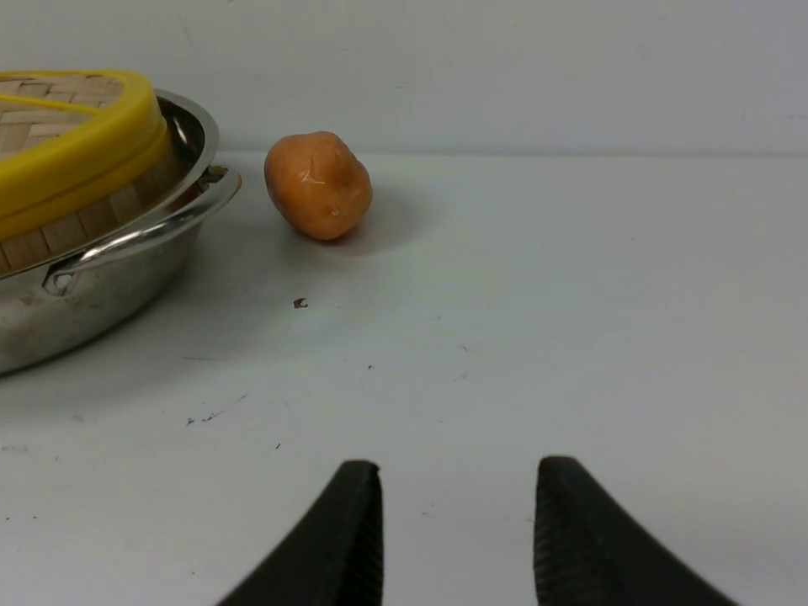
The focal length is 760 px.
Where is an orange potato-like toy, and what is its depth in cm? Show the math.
Location: (320, 190)
Endpoints: (280, 140), (354, 227)
Apparent span = sqrt((354 - 280)^2 + (227 - 140)^2) = 114 px
Real span: about 7.0 cm
Depth = focal length * real span / apparent span = 760 * 7.0 / 114 = 46.7 cm
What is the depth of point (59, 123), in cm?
36.7
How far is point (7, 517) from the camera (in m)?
0.317
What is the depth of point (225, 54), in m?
0.565
